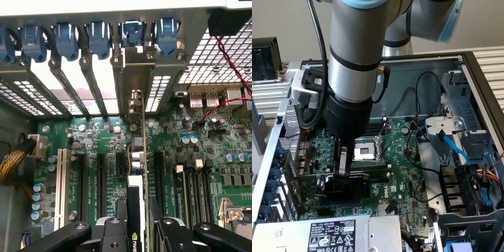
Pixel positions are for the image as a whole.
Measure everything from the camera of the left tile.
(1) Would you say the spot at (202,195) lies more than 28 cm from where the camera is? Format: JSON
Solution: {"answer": false}
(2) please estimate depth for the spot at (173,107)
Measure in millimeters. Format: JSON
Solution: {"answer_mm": 239}
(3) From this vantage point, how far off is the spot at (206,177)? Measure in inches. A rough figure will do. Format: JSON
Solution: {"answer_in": 9}
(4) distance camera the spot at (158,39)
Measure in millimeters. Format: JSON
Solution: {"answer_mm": 120}
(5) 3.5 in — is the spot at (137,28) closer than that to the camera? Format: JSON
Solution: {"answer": false}
